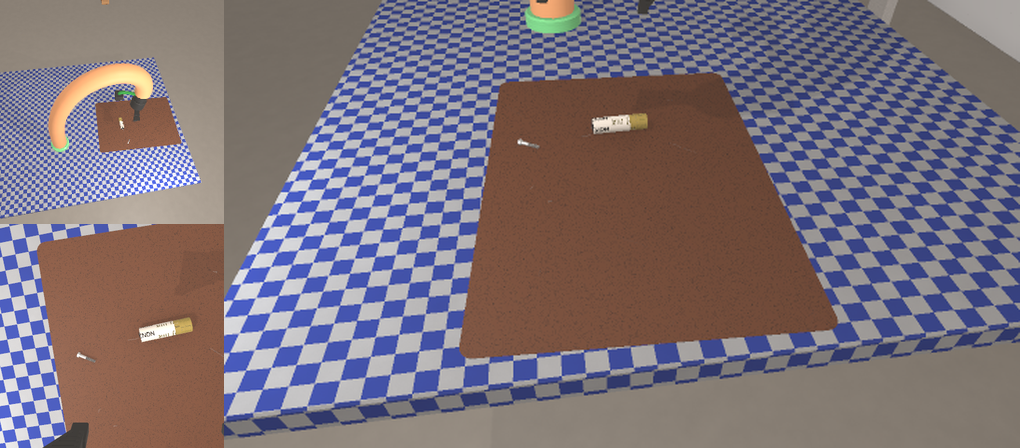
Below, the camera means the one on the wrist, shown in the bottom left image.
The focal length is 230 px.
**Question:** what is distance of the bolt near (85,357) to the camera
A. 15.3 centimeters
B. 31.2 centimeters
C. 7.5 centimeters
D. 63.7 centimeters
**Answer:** B

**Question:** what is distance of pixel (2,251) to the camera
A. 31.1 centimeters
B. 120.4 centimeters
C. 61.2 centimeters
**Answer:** A

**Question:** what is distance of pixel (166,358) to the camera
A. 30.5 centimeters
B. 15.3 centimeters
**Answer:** A

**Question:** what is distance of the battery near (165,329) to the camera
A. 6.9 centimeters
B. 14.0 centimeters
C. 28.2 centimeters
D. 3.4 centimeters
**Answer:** C

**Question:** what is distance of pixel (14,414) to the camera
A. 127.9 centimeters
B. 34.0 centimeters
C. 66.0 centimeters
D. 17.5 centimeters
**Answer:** B

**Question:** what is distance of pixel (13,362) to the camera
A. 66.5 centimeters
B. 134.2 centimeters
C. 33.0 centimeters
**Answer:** C

